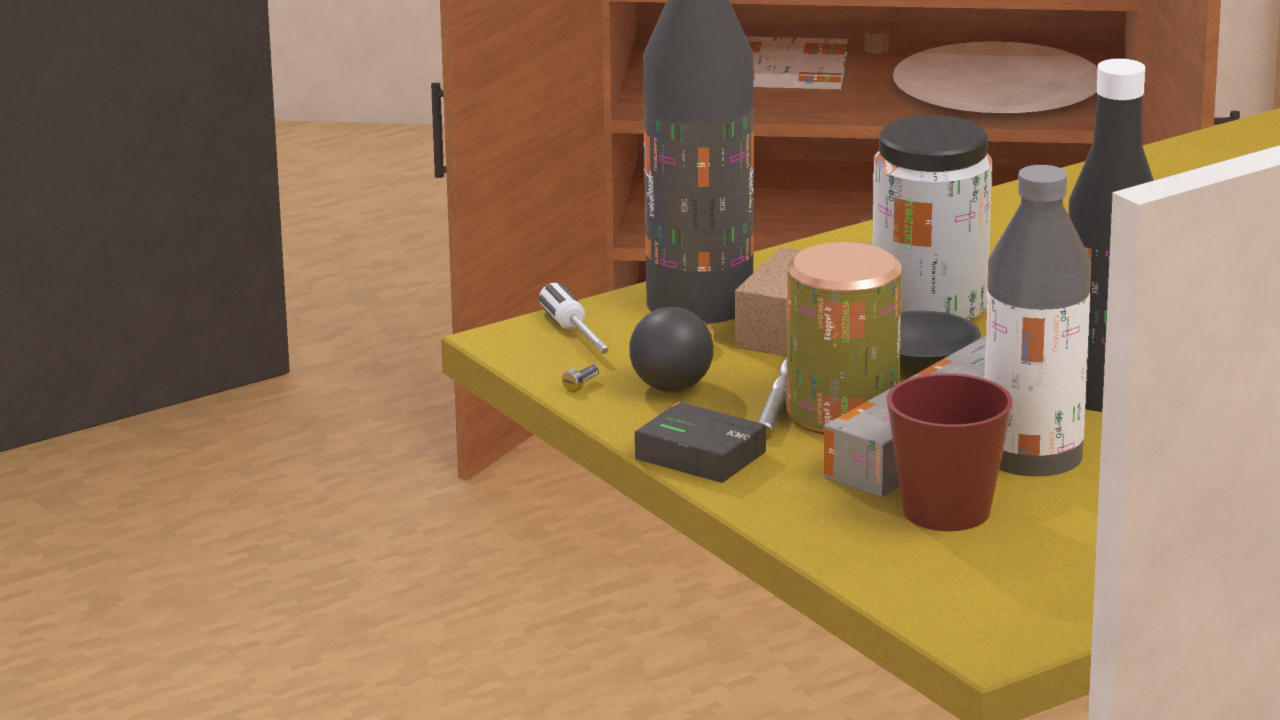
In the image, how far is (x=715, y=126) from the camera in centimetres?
240.3

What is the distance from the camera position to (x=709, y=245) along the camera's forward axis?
243.9cm

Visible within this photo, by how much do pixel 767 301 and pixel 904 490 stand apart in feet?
0.873

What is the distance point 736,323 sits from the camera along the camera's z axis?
7.930 ft

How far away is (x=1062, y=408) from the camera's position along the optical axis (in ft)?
7.290

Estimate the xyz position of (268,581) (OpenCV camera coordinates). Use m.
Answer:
(-0.418, 0.249, 3.957)

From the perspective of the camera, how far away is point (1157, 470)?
71.98 inches

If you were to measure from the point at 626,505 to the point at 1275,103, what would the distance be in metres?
1.398

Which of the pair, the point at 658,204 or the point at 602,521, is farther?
the point at 602,521

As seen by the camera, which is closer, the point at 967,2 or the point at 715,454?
the point at 715,454

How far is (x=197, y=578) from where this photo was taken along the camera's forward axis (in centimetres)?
396.6

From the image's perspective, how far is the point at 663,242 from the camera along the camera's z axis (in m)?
2.448

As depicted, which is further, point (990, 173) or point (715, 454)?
point (990, 173)

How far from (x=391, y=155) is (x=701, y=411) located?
2925 mm

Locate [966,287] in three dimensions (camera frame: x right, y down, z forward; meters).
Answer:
(0.226, -0.050, 2.437)

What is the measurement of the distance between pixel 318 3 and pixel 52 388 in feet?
3.683

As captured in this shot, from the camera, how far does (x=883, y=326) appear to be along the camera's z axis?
7.440 ft

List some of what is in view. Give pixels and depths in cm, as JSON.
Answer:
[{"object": "bottle", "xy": [1040, 327], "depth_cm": 219.5}, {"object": "bowl", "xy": [932, 337], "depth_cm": 242.1}]
